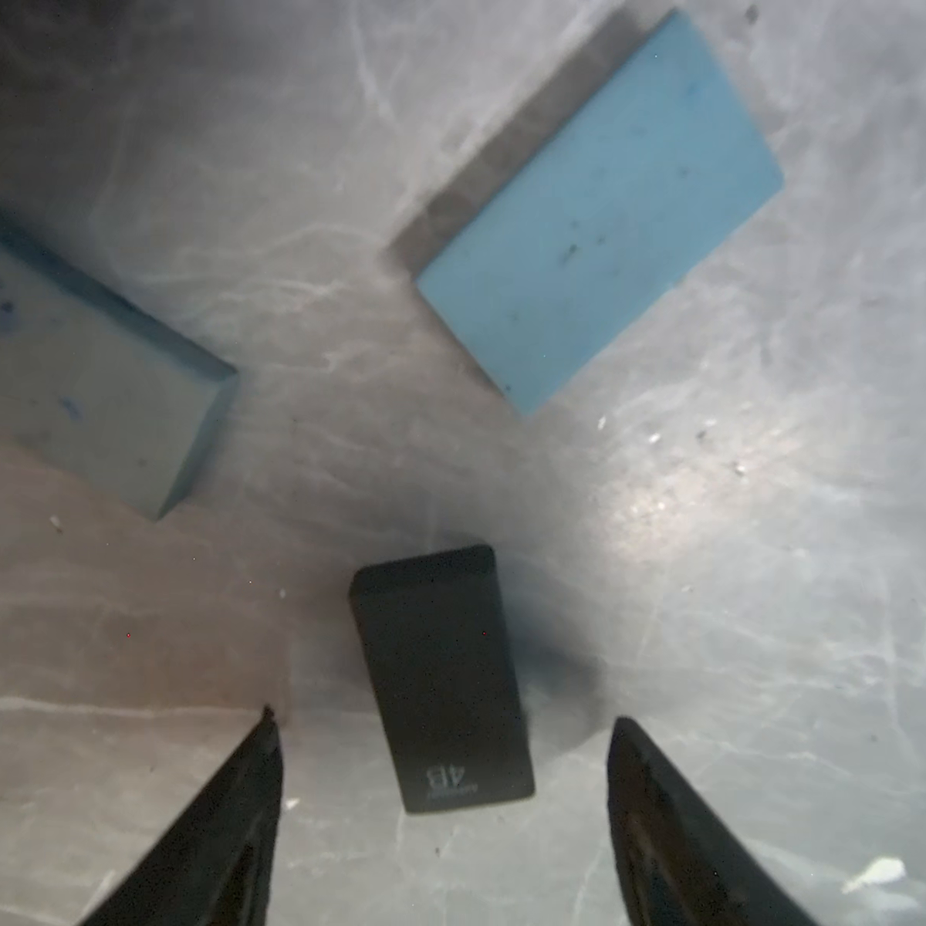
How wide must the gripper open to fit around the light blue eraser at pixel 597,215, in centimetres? approx. 2.4 cm
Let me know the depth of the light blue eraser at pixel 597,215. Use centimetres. approx. 6.8 cm
